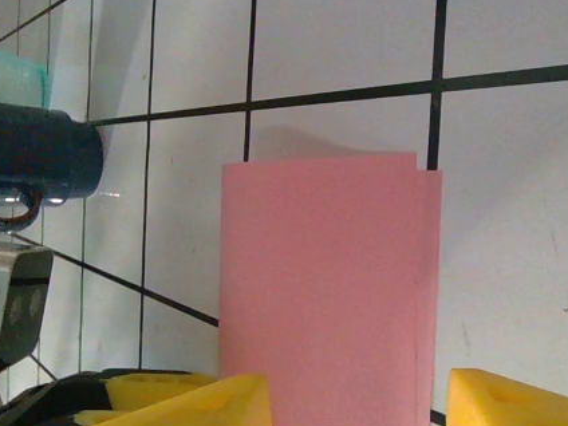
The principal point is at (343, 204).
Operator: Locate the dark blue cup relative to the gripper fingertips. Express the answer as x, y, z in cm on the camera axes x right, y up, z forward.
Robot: (-19.9, 6.3, 21.2)
